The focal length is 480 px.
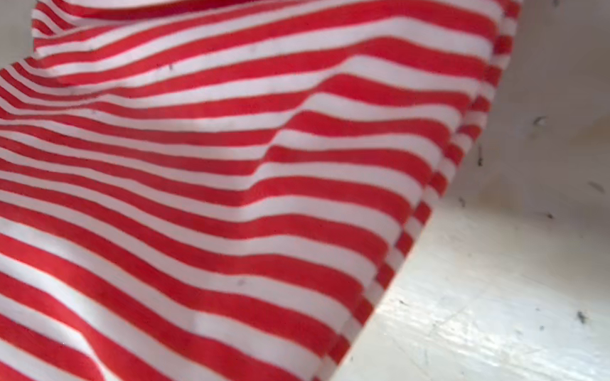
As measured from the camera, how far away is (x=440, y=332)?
0.18 m

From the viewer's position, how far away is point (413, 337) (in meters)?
0.18

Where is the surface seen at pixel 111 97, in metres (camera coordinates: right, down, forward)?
(-0.080, -0.036, 0.189)

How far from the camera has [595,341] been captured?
159mm

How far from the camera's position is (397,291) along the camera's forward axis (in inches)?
7.22

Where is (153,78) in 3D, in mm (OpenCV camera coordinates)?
(-60, -41, 181)

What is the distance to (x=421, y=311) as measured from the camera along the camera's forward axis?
0.18m

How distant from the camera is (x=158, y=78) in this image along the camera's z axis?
0.18 metres

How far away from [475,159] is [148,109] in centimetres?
11.4

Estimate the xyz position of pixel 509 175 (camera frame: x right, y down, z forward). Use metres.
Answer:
(0.058, -0.003, 0.163)

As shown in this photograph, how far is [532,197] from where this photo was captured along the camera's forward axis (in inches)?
6.36

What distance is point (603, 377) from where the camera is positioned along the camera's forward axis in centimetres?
15.9

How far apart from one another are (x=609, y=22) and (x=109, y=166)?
0.472 ft

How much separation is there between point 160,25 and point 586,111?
139 millimetres

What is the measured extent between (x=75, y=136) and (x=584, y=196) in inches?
6.42

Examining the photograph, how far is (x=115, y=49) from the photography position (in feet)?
0.63
